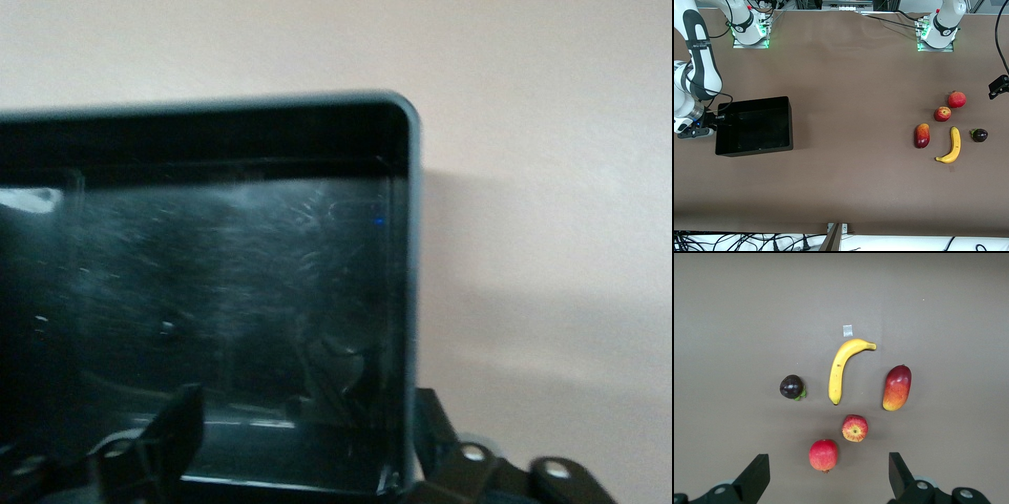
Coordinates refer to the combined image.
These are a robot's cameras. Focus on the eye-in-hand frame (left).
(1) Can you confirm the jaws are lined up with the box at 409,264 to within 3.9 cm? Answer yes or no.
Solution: no
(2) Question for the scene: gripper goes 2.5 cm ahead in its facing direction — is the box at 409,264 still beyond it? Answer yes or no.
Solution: yes
